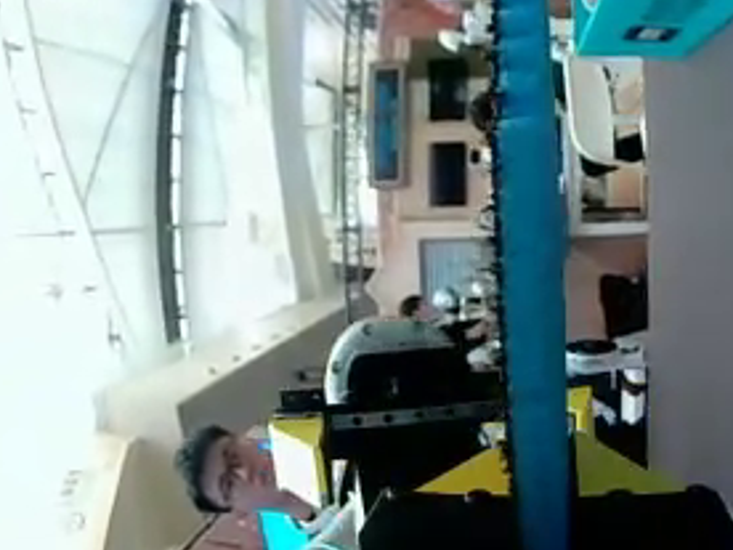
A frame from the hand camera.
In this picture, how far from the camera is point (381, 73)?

7.26 m

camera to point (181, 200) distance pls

8.41 m

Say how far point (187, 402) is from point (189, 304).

2.06 m

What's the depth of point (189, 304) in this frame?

8.59 m

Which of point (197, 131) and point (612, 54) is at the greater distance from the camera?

point (197, 131)

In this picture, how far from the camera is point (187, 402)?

6.93 m

